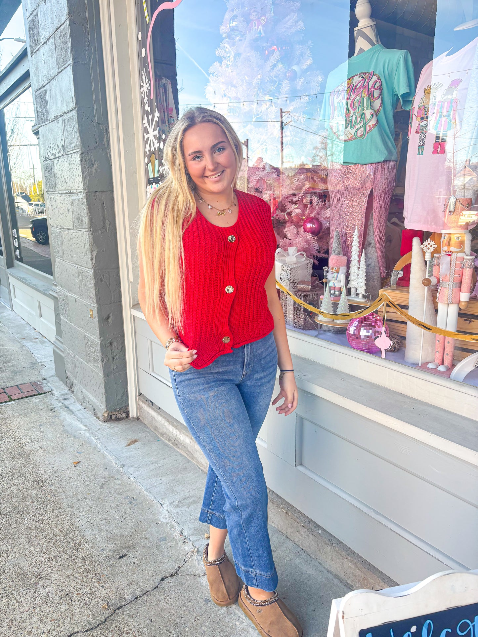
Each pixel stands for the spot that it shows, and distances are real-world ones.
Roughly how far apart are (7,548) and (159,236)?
5.63ft

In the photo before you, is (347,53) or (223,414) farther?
(347,53)

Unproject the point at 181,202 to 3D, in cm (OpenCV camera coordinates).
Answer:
(-18, -35, 142)

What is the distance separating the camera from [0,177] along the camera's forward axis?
6.91 m

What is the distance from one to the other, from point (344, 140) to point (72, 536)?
2.18 metres

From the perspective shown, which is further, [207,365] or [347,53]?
[347,53]

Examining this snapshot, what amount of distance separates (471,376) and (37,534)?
6.73 ft

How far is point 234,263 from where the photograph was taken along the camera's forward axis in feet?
4.83

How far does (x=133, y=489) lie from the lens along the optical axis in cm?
258

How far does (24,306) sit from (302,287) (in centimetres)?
523

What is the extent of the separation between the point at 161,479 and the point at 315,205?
5.61 ft

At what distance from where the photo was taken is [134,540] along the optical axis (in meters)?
2.19

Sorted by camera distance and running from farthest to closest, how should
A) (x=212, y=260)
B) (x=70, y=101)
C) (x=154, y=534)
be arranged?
(x=70, y=101) → (x=154, y=534) → (x=212, y=260)

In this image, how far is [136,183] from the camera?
3092mm

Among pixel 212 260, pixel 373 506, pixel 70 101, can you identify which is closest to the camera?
pixel 212 260

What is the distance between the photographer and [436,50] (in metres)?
1.54

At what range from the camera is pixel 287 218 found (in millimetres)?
2309

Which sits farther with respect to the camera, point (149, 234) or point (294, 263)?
point (294, 263)

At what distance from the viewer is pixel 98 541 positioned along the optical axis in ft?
7.16

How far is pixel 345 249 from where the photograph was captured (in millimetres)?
2045

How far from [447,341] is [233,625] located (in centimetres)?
131

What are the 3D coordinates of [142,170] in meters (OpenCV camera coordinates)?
(-0.63, -0.97, 3.06)

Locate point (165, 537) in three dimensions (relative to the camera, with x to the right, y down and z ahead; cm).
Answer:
(-35, 103, 220)
